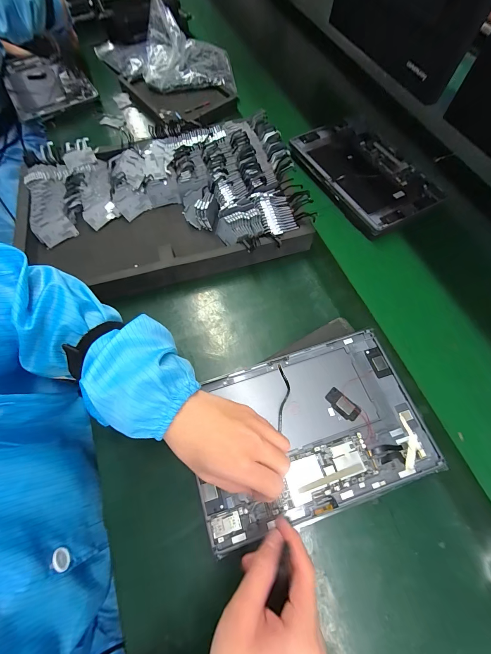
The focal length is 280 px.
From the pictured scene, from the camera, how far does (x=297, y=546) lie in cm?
22.5

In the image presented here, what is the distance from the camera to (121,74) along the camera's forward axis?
0.618m

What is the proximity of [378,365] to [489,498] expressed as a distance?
0.567 feet

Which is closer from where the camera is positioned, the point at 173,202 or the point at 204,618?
the point at 204,618

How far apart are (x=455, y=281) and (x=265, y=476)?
0.628m

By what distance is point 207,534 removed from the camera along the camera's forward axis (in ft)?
0.900

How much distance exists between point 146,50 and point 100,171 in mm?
395

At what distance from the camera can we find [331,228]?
477 mm

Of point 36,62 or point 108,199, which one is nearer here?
point 108,199

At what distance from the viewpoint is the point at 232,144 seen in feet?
1.534

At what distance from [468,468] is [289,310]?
0.274 meters

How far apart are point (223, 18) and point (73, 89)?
1.640 feet

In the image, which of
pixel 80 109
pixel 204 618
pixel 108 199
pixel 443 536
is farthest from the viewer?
pixel 80 109

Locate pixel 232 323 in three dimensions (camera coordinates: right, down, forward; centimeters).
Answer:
(-1.8, -0.6, 38.7)

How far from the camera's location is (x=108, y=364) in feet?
0.811

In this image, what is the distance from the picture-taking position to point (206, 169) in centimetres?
44.6

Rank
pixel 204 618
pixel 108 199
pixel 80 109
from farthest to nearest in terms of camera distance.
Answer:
pixel 80 109, pixel 108 199, pixel 204 618

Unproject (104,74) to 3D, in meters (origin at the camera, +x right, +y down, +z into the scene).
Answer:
(-0.338, -0.605, 0.660)

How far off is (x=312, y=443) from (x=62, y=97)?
84.8 cm

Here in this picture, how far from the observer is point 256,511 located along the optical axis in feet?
0.922

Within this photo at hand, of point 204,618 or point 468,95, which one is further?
point 468,95

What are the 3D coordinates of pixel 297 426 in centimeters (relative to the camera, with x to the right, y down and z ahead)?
(6.0, 11.4, 31.5)

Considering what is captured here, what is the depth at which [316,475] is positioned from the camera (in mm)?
291
